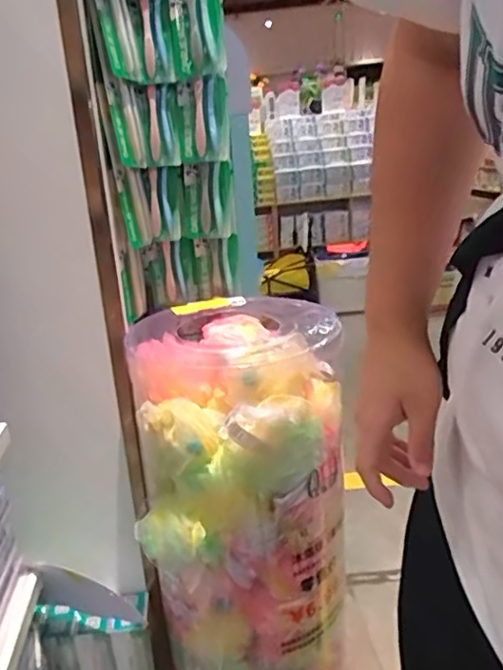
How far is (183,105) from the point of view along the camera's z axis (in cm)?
84.4

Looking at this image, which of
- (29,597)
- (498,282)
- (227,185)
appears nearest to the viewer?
(498,282)

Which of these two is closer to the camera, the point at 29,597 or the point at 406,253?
the point at 406,253

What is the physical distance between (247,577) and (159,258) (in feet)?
1.657

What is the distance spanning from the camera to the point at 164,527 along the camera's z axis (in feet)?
2.460

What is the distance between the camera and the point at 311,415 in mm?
727

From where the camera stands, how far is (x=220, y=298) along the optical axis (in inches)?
36.35

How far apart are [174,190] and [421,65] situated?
0.490 metres

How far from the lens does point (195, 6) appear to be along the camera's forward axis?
780 millimetres

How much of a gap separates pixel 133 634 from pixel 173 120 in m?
0.781

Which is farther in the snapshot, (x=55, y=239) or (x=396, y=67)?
(x=55, y=239)

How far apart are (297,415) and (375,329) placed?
0.724ft

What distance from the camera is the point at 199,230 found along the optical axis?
90.0cm

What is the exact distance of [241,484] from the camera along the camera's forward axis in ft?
2.331

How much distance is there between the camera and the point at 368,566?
1.594 metres

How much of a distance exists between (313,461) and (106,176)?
1.565 ft

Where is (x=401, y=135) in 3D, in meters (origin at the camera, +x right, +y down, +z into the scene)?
(0.121, -0.164, 0.492)

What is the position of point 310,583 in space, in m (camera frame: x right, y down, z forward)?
(0.078, 0.340, 0.790)

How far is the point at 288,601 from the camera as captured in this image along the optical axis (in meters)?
0.778

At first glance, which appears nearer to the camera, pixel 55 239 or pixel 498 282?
pixel 498 282

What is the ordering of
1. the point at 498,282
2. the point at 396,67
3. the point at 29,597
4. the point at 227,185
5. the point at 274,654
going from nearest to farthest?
the point at 498,282 → the point at 396,67 → the point at 29,597 → the point at 274,654 → the point at 227,185

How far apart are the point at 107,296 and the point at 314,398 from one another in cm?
32.8

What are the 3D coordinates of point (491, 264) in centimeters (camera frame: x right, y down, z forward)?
(15.7, -4.7, 40.4)
